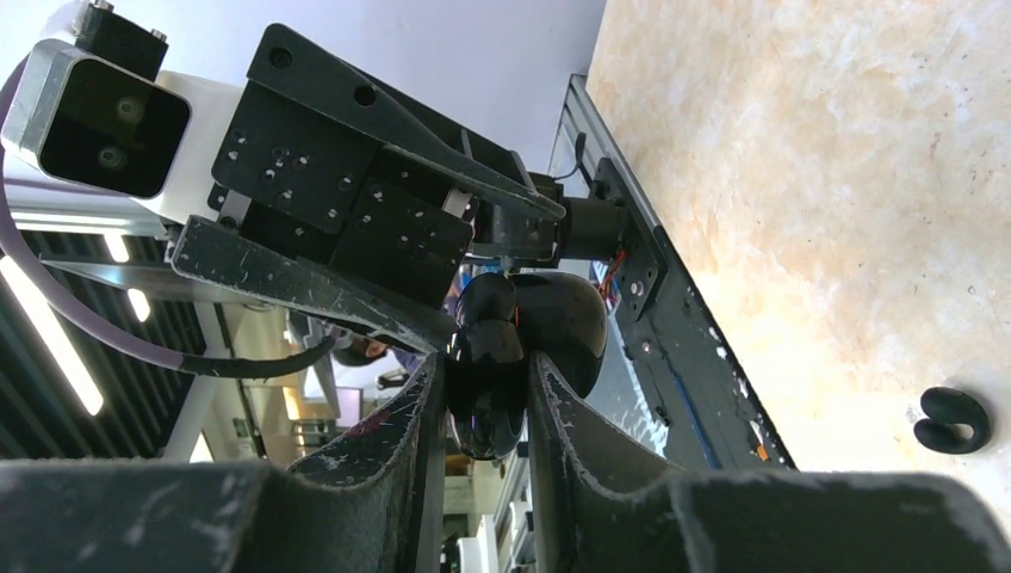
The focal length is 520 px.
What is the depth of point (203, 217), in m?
0.18
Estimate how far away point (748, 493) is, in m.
0.03
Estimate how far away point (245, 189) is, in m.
0.19
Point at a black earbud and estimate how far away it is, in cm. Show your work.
Location: (949, 406)
Opposite edges: (947, 453), (962, 391)
Size in the image = sqrt((962 - 947)^2 + (453 - 391)^2) = 64 px
True size: about 2.5 cm
Depth = focal length * true size / size in the image = 520 * 2.5 / 64 = 20.3 cm
